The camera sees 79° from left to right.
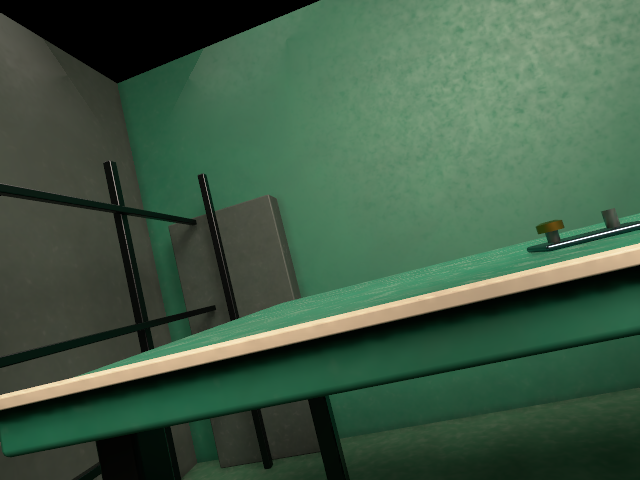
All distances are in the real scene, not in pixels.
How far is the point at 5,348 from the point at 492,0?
275.1 cm

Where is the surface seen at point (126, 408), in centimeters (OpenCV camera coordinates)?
(-19.3, 16.8, 38.5)

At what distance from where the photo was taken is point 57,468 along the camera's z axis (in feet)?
4.910

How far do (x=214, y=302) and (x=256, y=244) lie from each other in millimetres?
410

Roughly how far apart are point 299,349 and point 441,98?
6.746 ft

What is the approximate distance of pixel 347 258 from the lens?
84.91 inches

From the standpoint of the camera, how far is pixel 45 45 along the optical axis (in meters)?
2.027

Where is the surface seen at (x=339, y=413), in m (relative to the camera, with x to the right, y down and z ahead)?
(0.108, 0.957, 2.125)

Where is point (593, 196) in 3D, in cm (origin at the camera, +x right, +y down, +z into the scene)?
(135.2, -21.5, 190.6)

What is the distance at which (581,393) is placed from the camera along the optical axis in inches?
73.87

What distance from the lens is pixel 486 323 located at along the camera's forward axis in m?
0.316

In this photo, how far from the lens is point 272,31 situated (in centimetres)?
232.1

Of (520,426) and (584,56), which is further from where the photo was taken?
(584,56)

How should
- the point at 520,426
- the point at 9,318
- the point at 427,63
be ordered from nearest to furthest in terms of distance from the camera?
the point at 9,318 → the point at 520,426 → the point at 427,63

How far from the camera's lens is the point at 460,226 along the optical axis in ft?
6.675

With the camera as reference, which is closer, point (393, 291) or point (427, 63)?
point (393, 291)

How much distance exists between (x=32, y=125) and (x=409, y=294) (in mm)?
2079

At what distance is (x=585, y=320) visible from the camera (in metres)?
0.301

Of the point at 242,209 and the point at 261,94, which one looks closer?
the point at 242,209

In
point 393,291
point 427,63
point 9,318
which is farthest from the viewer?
point 427,63

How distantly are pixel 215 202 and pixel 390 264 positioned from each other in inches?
43.75

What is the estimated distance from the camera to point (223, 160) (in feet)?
7.712

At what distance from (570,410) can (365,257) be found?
1191 millimetres
